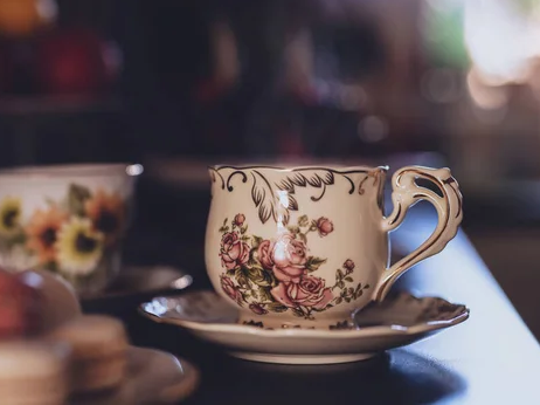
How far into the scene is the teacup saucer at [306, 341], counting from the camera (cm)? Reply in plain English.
The depth is 63.4 centimetres.
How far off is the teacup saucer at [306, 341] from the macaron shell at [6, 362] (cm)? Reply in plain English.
Approximately 15.1 centimetres.
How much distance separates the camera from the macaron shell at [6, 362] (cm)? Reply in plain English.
I'd estimate 53.1 centimetres.
